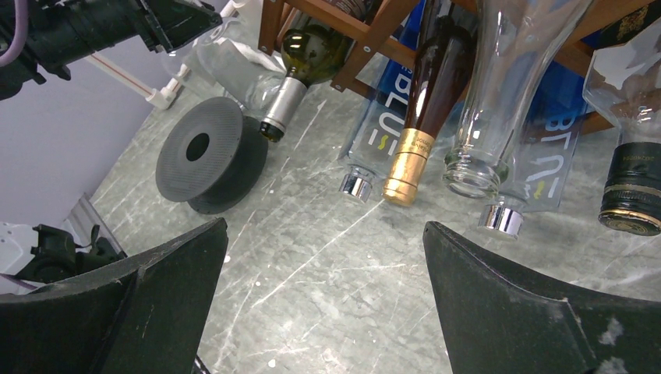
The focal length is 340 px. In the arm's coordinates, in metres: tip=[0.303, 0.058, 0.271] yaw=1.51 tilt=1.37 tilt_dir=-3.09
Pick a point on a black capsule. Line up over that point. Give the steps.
Black capsule: at (630, 187)
Where the gripper would land: (445, 304)
Gap right in the picture ≈ 0.141 m
Gap up in the picture ≈ 0.037 m
Picture right, in the arm's axes = (cos(yaw), sin(yaw)) = (cos(1.51), sin(1.51)) = (0.061, 0.998)
Picture up, in the arm's axes = (-sin(yaw), cos(yaw)) = (-0.998, 0.061)
Move = gap right · picture right + gap up · picture up = 0.141 · (0.061, 0.998) + 0.037 · (-0.998, 0.061) = (-0.028, 0.143) m
Target = tip + move = (0.303, 0.058) + (-0.028, 0.143) = (0.275, 0.201) m
Distance to move = √((-0.028)² + 0.143²) = 0.146 m
Already lined up (within 0.02 m)? 0.146 ≥ 0.02, so no
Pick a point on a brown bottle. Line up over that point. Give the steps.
Brown bottle: at (436, 71)
Where the gripper would land: (445, 304)
Gap right in the picture ≈ 0.047 m (measured parallel to the ground, though from here the point appears left of the landing spot)
Gap up in the picture ≈ 0.174 m
Picture right, in the arm's axes = (cos(yaw), sin(yaw)) = (cos(1.51), sin(1.51)) = (0.061, 0.998)
Picture up, in the arm's axes = (-sin(yaw), cos(yaw)) = (-0.998, 0.061)
Move = gap right · picture right + gap up · picture up = 0.047 · (0.061, 0.998) + 0.174 · (-0.998, 0.061) = (-0.171, 0.058) m
Target = tip + move = (0.303, 0.058) + (-0.171, 0.058) = (0.132, 0.116) m
Distance to move = √((-0.171)² + 0.058²) = 0.181 m
Already lined up (within 0.02 m)? 0.181 ≥ 0.02, so no
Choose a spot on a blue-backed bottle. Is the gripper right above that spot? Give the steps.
Blue-backed bottle: at (382, 128)
Where the gripper would land: (445, 304)
Gap right in the picture ≈ -0.026 m
Gap up in the picture ≈ 0.173 m
Picture right, in the arm's axes = (cos(yaw), sin(yaw)) = (cos(1.51), sin(1.51)) = (0.061, 0.998)
Picture up, in the arm's axes = (-sin(yaw), cos(yaw)) = (-0.998, 0.061)
Move = gap right · picture right + gap up · picture up = -0.026 · (0.061, 0.998) + 0.173 · (-0.998, 0.061) = (-0.174, -0.015) m
Target = tip + move = (0.303, 0.058) + (-0.174, -0.015) = (0.129, 0.043) m
Distance to move = √((-0.174)² + (-0.015)²) = 0.175 m
Lined up (within 0.02 m)? 0.175 ≥ 0.02, so no
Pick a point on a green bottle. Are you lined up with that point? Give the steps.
Green bottle: at (309, 47)
Where the gripper would land: (445, 304)
Gap right in the picture ≈ -0.076 m
Gap up in the picture ≈ 0.247 m
Picture right, in the arm's axes = (cos(yaw), sin(yaw)) = (cos(1.51), sin(1.51)) = (0.061, 0.998)
Picture up, in the arm's axes = (-sin(yaw), cos(yaw)) = (-0.998, 0.061)
Move = gap right · picture right + gap up · picture up = -0.076 · (0.061, 0.998) + 0.247 · (-0.998, 0.061) = (-0.251, -0.061) m
Target = tip + move = (0.303, 0.058) + (-0.251, -0.061) = (0.052, -0.003) m
Distance to move = √((-0.251)² + (-0.061)²) = 0.258 m
Lined up (within 0.02 m)? 0.258 ≥ 0.02, so no
